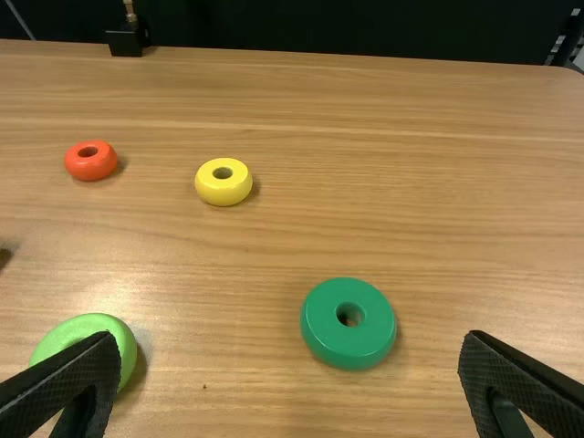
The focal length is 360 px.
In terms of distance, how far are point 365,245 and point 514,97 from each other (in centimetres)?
36.3

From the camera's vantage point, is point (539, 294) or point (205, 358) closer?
point (205, 358)

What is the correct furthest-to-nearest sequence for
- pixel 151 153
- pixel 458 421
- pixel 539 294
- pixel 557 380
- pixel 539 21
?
1. pixel 539 21
2. pixel 151 153
3. pixel 539 294
4. pixel 458 421
5. pixel 557 380

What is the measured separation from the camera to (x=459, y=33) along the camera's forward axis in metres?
0.604

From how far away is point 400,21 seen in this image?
582mm

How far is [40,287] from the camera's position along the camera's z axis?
0.779 feet

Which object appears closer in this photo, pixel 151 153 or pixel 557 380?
pixel 557 380

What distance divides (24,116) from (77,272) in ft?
0.842

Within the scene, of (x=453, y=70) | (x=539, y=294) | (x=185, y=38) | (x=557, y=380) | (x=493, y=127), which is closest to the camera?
(x=557, y=380)

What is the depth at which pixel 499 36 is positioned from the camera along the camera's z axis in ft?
2.012

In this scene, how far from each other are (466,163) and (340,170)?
0.435 feet

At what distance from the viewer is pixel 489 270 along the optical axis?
263 millimetres

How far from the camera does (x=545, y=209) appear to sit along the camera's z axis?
31.4cm

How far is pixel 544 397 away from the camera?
0.063m

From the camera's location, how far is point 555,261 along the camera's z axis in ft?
0.890

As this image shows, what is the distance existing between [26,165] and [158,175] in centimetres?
12.8

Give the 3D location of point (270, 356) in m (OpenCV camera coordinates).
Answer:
(-0.009, 0.081, 0.211)

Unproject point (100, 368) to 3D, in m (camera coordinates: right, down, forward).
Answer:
(-0.046, 0.037, 0.087)

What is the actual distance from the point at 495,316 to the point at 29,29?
28.28 inches

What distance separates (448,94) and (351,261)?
1.082 feet

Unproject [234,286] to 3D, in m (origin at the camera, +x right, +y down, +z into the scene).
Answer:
(-0.035, 0.045, 0.245)

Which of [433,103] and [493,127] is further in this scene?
[433,103]

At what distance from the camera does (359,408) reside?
19.2cm
